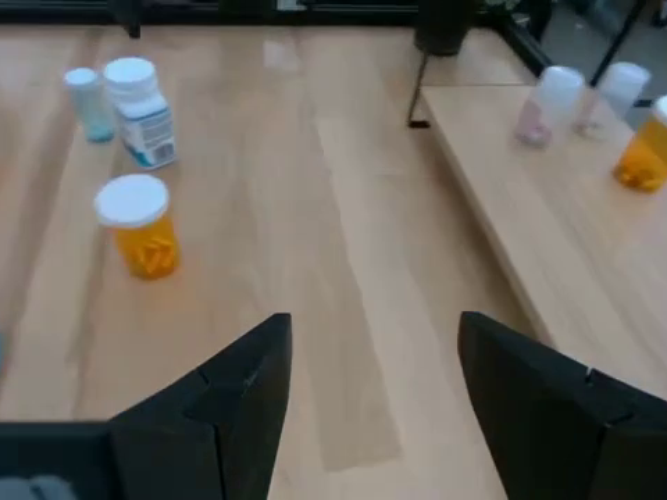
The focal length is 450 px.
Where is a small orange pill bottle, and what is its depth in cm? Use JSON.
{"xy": [132, 196], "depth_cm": 29.1}
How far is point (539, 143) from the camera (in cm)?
39.9
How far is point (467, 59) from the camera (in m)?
0.59
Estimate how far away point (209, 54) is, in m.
0.54
